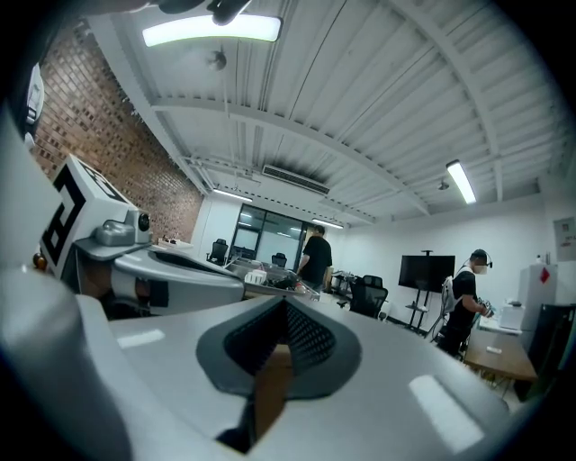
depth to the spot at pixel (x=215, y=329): 0.05 m.
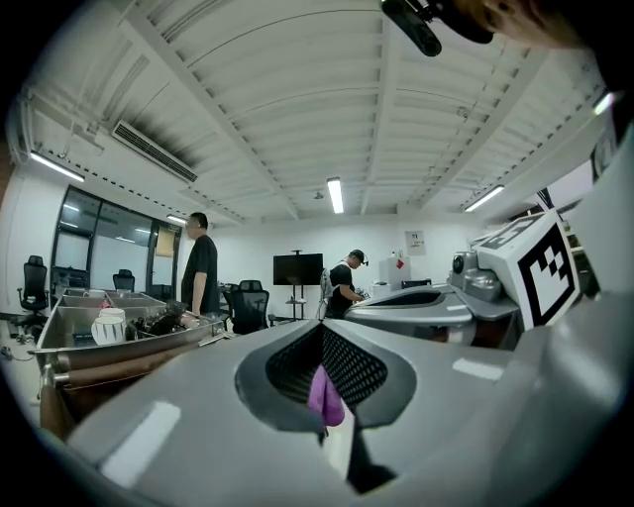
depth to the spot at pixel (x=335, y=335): 0.09 m.
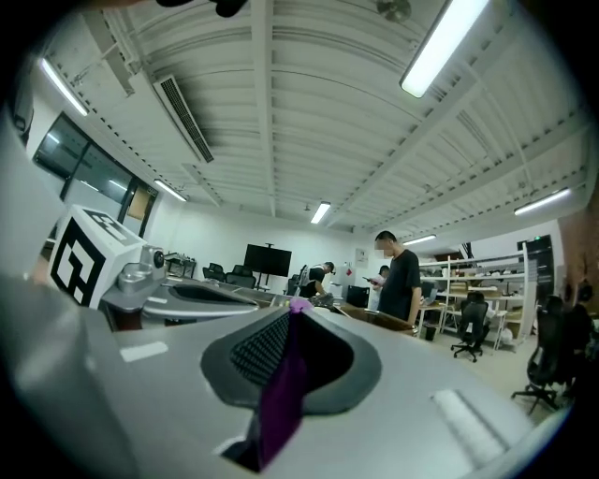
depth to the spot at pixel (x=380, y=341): 0.06 m.
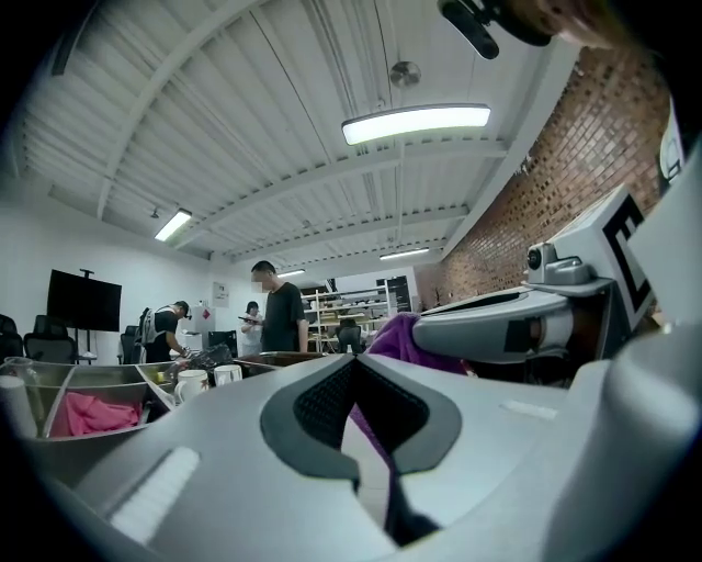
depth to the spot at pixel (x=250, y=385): 0.06 m.
